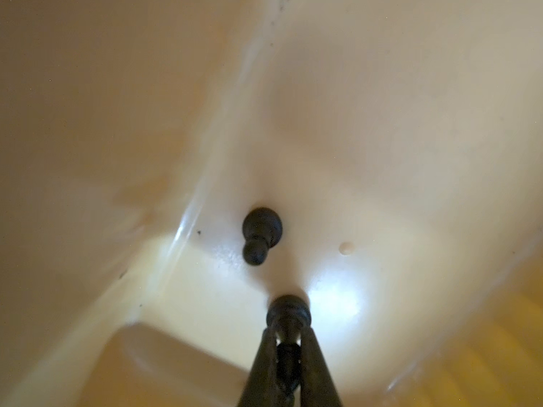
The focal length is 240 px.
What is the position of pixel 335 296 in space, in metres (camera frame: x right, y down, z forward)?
(0.030, 0.040, 0.109)

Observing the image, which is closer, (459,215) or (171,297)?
(459,215)

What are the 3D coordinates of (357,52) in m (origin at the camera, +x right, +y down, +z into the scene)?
(0.029, -0.048, 0.080)

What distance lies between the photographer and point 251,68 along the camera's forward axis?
8.4 centimetres

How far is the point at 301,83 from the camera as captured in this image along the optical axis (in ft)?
0.27

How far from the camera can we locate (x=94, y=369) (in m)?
0.11

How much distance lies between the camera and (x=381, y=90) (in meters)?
0.08

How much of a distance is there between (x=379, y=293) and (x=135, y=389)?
4.69 inches

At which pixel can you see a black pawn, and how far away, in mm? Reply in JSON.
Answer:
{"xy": [289, 309], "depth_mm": 105}

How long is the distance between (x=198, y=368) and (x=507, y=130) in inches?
6.54

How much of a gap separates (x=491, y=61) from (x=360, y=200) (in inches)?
2.43

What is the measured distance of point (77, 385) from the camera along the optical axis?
0.328 ft

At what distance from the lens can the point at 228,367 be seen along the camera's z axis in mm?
125

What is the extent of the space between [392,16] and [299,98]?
0.04 meters

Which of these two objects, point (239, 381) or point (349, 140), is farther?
point (239, 381)

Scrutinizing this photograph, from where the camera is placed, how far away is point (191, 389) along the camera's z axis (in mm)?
127

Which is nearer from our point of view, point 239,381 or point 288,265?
point 288,265

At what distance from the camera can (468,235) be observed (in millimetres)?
95
